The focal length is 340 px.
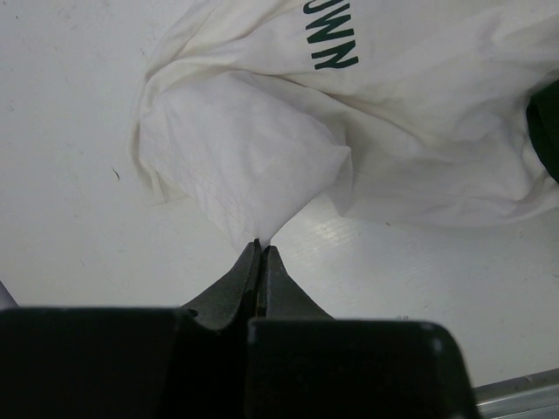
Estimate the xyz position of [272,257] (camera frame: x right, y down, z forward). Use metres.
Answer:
(-0.002, 0.016, 0.124)

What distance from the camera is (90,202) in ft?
1.079

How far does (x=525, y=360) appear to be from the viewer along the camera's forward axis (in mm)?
271

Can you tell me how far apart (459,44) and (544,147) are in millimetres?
88

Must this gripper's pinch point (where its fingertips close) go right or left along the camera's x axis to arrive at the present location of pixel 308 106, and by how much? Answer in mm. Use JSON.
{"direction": "right", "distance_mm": 27}

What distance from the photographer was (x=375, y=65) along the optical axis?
0.692 ft

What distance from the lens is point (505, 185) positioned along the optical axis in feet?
0.770

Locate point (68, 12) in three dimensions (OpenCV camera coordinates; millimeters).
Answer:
(-173, -165, 279)

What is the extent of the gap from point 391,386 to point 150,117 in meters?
0.274

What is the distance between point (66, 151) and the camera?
12.53 inches

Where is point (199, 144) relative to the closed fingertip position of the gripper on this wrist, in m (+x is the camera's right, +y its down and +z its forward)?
(-0.043, -0.059, 0.063)

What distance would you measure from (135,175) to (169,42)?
11.2 centimetres

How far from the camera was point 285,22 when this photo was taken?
234 mm

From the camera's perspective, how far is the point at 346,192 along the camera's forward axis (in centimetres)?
26.2

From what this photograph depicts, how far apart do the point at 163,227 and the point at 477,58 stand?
0.274m

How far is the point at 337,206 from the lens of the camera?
269mm

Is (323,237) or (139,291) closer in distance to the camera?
(323,237)

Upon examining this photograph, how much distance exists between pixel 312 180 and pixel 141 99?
0.612 ft

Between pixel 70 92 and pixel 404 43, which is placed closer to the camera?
pixel 404 43

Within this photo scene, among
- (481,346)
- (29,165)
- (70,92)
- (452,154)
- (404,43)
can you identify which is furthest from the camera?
(29,165)

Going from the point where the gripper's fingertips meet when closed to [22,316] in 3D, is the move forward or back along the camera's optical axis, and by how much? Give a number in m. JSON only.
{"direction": "back", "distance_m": 0.116}

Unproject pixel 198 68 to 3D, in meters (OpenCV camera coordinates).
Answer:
(-0.059, -0.107, 0.254)

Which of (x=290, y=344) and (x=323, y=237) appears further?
(x=323, y=237)

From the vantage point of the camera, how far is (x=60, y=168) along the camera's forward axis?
0.326 m

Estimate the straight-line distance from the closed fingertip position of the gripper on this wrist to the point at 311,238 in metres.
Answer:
0.140

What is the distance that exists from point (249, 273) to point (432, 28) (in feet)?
0.622

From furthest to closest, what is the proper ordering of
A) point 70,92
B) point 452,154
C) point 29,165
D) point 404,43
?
point 29,165
point 70,92
point 452,154
point 404,43
